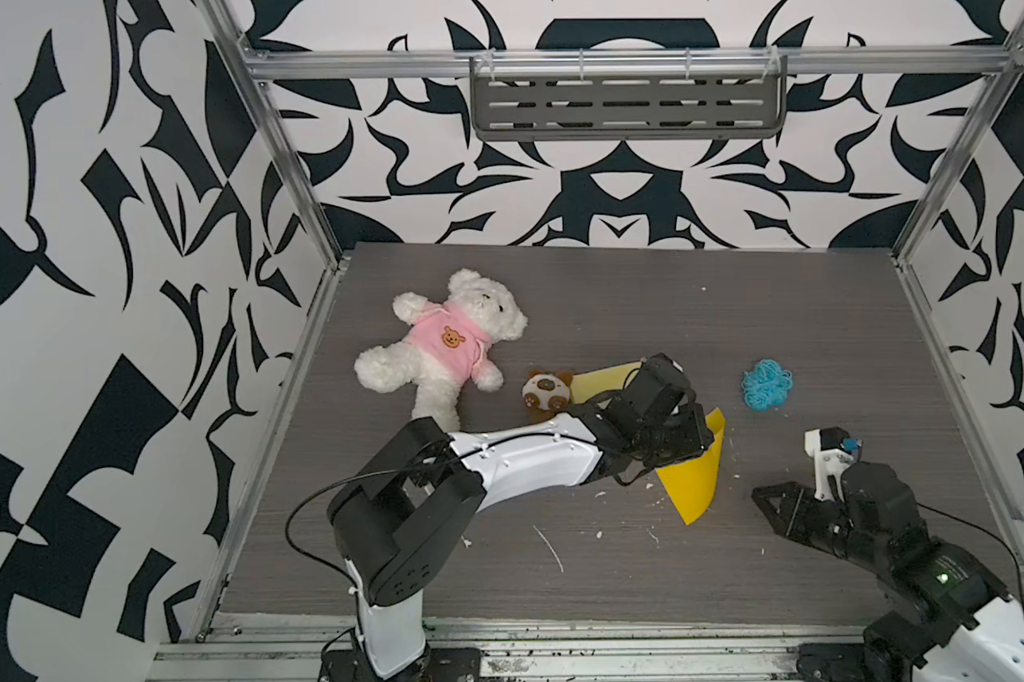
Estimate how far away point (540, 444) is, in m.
0.58
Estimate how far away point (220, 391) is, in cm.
91.7
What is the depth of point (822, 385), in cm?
102.0
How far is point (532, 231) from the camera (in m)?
1.23
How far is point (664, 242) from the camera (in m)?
1.25
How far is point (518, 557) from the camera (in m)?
0.86
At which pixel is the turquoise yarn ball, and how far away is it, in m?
(766, 386), 0.999 m
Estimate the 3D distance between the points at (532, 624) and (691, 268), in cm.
73.0
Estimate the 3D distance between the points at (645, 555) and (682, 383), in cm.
30.9
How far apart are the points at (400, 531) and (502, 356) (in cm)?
58.8
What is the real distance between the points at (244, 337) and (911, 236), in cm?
124.2
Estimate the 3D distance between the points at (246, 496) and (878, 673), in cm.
92.1
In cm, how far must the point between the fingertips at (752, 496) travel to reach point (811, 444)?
11.0
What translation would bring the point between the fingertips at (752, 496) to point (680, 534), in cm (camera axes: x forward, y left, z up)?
6.9, 8.6, -7.6
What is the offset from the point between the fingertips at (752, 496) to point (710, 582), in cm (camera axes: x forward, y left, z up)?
3.2, 4.9, -13.0
